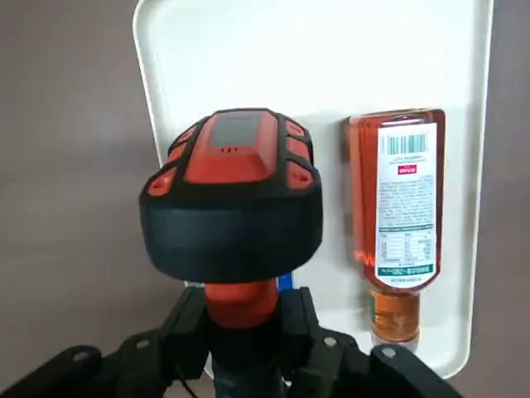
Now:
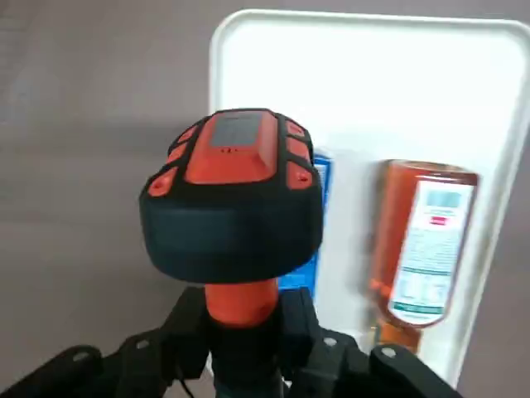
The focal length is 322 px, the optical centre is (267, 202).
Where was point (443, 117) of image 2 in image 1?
[397, 57]
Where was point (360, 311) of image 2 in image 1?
[348, 285]
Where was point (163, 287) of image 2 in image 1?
[141, 298]
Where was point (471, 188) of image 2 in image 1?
[436, 126]
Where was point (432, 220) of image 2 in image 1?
[400, 170]
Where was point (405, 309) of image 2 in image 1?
[392, 274]
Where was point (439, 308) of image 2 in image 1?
[429, 265]
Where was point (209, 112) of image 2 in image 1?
[145, 102]
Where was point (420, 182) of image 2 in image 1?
[379, 131]
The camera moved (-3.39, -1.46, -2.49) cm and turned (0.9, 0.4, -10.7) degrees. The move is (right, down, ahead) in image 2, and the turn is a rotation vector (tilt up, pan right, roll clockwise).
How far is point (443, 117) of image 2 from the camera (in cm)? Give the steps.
Same point in image 1: (397, 57)
Lens distortion: small
Corrected for the turn = (397, 57) rotated by (-0.9, -0.4, 10.7) degrees = (418, 90)
Shift in y = 90 - 117 = -27 px
Pixels from centre = 90 - 202 = -112 px
Depth = (focal length × move down - pixels from centre × move ahead) / shift = (322 × (-1.46) - (-112) × (-2.49)) / (-27) = (-470.12 - 278.88) / (-27) = -749 / (-27) = 27.7 cm
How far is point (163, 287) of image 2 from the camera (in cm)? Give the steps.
Same point in image 1: (141, 298)
Lens distortion: small
Corrected for the turn = (141, 298) rotated by (-0.9, -0.4, 10.7) degrees = (122, 278)
Shift in x = 122 - 163 = -41 px
Pixels from centre = 122 - 267 = -145 px
Depth = (focal length × move right - pixels from centre × move ahead) / shift = (322 × (-3.39) - (-145) × (-2.49)) / (-41) = (-1091.58 - 361.05) / (-41) = -1452.63 / (-41) = 35.4 cm
